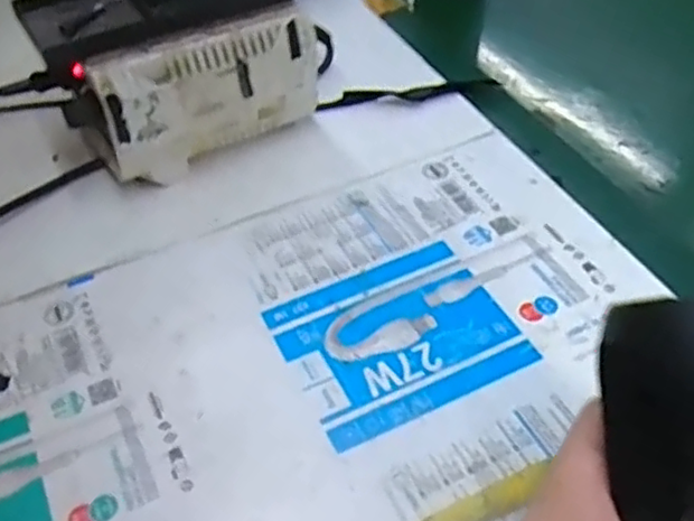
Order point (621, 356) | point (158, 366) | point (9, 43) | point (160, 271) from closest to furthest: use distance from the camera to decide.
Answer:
point (621, 356) < point (158, 366) < point (160, 271) < point (9, 43)

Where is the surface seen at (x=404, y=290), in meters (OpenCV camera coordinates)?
(0.033, 0.017, 0.410)

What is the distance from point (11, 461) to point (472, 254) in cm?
27.4

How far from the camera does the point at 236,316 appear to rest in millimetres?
399

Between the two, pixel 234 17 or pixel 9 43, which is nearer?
pixel 234 17

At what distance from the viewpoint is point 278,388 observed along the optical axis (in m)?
0.369

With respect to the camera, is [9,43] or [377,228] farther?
[9,43]

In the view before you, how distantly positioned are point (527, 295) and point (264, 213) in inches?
6.64

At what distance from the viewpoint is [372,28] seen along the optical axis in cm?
57.7

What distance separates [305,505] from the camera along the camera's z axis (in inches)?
12.91

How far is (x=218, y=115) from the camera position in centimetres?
45.1

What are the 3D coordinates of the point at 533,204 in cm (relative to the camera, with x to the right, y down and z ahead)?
(11.6, -3.5, 45.4)

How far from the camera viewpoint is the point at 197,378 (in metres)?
0.375

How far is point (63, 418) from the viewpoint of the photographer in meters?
0.357

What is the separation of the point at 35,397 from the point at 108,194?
15.2cm

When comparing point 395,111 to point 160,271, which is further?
point 395,111

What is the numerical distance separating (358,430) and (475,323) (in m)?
0.092

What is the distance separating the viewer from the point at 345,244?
0.435 m

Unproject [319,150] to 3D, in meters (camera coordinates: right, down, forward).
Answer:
(-0.019, -0.075, 0.489)

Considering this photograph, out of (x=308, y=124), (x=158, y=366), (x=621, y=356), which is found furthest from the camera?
(x=308, y=124)

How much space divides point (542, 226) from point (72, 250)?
0.939 feet

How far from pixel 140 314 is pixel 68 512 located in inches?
4.61

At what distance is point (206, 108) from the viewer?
440 millimetres
